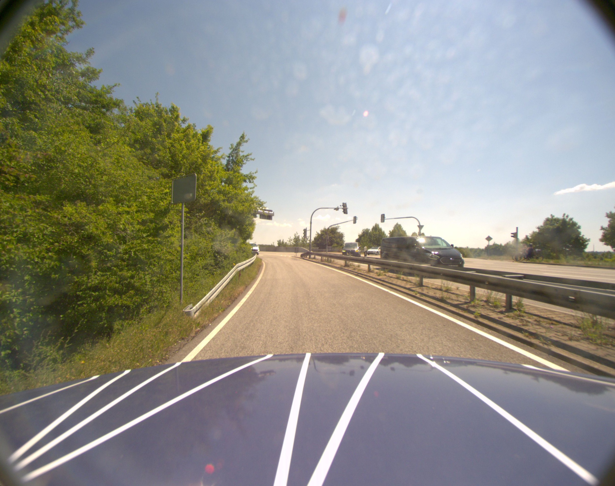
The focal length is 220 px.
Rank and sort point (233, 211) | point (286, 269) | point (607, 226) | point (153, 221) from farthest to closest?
point (607, 226)
point (286, 269)
point (233, 211)
point (153, 221)

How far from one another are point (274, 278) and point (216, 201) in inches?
209

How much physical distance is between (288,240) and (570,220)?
52143 mm

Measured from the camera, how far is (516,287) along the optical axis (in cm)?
415

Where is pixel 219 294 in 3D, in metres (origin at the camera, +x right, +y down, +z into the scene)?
(-2.74, 1.52, 6.65)

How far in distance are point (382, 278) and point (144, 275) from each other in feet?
27.2

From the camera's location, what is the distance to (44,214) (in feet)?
11.3

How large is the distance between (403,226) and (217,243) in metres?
52.4

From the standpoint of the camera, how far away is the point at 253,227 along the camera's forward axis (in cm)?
1646

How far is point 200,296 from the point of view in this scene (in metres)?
6.46

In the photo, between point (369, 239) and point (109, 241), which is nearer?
point (109, 241)

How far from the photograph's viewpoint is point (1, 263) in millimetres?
2474

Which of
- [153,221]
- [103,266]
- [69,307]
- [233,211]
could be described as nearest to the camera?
[69,307]

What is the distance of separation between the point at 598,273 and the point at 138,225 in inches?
832

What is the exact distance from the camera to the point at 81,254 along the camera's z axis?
3684mm

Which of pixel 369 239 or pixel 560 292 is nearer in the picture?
pixel 560 292

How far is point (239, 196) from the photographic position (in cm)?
1441

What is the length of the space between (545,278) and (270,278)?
1294 cm

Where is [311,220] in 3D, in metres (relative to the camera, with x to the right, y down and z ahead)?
(0.33, -2.72, 23.49)

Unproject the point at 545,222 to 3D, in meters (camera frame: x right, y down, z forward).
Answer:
(41.97, -4.03, 38.25)

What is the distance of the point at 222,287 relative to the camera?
7.11 meters

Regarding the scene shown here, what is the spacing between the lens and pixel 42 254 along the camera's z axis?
121 inches

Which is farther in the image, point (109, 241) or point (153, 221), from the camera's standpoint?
point (153, 221)
